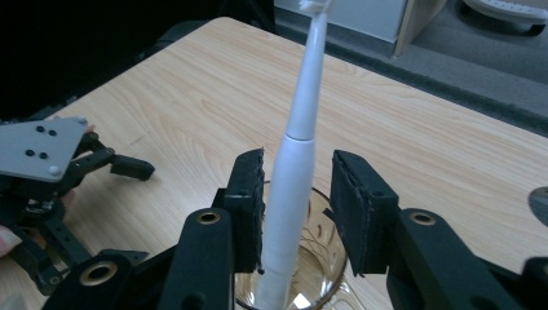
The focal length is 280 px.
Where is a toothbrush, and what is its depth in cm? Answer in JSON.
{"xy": [294, 164], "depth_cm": 14.1}
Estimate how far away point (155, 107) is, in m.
0.381
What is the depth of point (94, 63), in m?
1.280
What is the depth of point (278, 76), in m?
0.399
